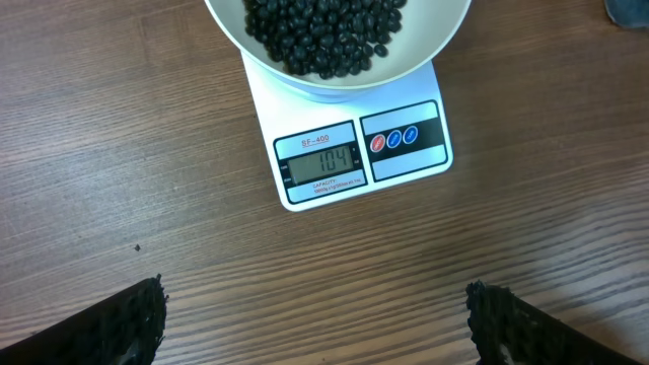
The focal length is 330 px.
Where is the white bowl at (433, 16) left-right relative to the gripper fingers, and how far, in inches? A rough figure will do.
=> 3 in right
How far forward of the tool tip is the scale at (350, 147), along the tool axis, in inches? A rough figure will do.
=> About 7 in
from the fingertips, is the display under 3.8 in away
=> No
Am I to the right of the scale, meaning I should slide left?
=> No
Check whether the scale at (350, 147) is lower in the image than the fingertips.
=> No
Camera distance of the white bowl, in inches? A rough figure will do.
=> About 9 in
